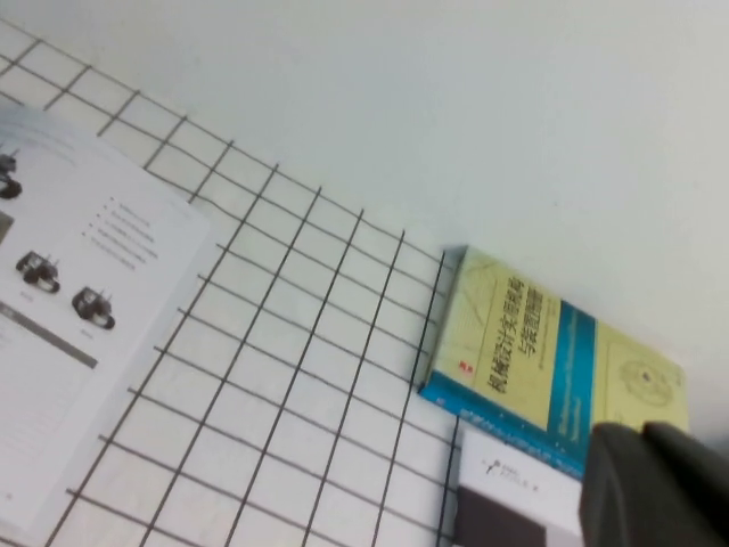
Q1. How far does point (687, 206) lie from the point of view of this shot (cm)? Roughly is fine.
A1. 58 cm or so.

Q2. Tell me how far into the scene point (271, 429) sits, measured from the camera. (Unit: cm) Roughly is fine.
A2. About 50 cm from the camera.

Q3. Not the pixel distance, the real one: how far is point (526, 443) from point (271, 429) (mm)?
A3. ~215 mm

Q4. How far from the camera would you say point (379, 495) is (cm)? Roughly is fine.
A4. Roughly 51 cm.

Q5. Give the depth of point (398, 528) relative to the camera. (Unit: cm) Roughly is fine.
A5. 50 cm from the camera.

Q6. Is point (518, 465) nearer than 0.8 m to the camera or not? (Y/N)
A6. Y.

